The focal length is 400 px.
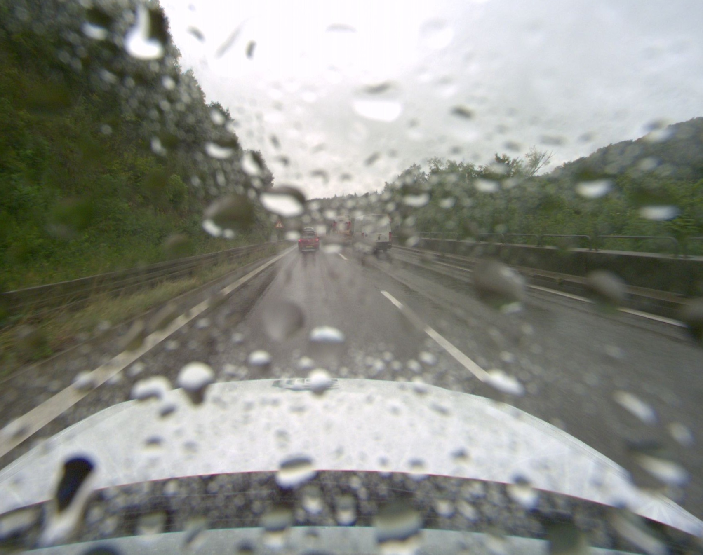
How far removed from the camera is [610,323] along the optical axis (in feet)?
22.9

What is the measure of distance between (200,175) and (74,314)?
36.5 meters

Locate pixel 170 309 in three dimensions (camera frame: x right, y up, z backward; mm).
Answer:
(-3610, -617, -7615)

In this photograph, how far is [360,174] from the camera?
163ft

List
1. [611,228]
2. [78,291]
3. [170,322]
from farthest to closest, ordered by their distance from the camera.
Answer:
[611,228], [170,322], [78,291]

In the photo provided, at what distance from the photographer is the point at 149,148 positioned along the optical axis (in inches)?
1033

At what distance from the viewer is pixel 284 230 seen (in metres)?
48.5

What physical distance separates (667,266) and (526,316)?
404 centimetres

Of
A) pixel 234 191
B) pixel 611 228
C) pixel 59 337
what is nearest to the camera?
pixel 59 337

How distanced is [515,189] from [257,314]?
23.3 meters

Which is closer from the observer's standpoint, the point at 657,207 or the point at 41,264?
the point at 41,264

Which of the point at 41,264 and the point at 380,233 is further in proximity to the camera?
the point at 380,233

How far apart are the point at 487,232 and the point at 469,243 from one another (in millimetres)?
4098

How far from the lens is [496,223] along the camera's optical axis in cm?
2296

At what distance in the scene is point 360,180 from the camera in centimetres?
5001

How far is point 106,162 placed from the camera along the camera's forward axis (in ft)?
57.1

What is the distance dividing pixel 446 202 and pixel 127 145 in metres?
24.4

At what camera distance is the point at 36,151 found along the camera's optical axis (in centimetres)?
1143

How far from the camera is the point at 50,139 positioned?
1394 centimetres

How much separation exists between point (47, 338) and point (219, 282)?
25.5 ft

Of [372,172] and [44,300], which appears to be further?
[372,172]

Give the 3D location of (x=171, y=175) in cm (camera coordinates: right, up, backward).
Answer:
(-1347, 740, -2756)

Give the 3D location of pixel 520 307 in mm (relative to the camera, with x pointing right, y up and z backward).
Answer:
(3045, -508, -8045)
